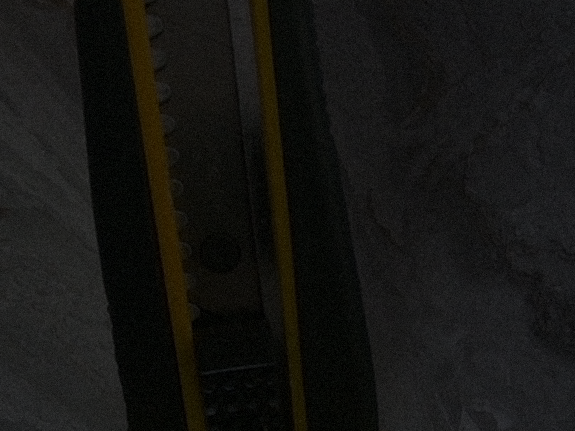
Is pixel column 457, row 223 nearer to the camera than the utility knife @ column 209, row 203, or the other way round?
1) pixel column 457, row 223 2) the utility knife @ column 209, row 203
2
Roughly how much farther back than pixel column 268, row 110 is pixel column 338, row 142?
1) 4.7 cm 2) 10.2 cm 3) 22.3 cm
3
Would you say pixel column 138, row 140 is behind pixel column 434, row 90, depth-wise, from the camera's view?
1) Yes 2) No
2
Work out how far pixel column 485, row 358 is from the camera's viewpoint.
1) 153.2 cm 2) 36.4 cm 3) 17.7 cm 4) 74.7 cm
2
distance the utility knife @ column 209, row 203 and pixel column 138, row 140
1.4 cm.
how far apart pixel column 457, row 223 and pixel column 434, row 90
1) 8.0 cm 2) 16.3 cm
1
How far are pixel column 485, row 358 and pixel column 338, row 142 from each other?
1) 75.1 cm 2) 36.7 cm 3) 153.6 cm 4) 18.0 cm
4
